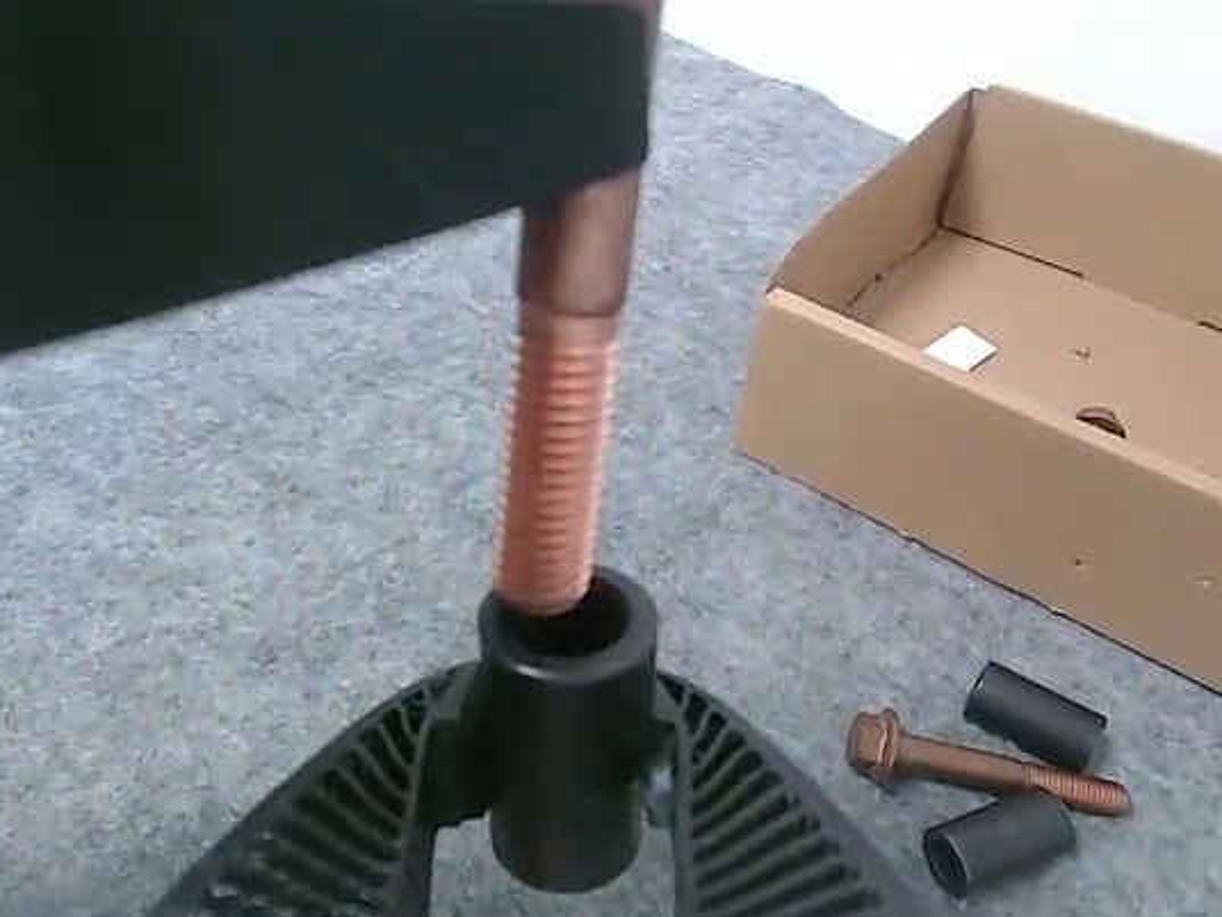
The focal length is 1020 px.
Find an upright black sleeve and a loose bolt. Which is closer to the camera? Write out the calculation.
Upright black sleeve: pixel (568, 728), depth ≈ 10.7 cm
Loose bolt: pixel (983, 763), depth ≈ 27.8 cm
Depths: 10.7 < 27.8
Closer to the camera: upright black sleeve
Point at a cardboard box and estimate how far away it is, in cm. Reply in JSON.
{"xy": [967, 452], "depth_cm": 30.7}
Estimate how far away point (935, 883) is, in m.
0.267
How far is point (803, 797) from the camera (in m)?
0.100
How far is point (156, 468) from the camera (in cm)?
34.4
